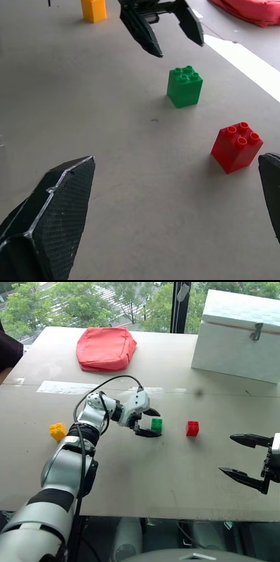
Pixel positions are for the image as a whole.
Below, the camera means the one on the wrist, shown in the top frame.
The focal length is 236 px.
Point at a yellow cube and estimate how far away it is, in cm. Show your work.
Position in the image: (94, 7)
Opposite edges: (82, 8), (105, 6)
Apparent span = sqrt((105 - 82)**2 + (8 - 6)**2) = 23 px
Real span ~ 4.2 cm
Distance from the camera = focal length * real span / apparent span = 236 * 4.2 / 23 = 43.1 cm
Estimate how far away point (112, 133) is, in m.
0.257
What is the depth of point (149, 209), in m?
0.204
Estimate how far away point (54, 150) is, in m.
0.238
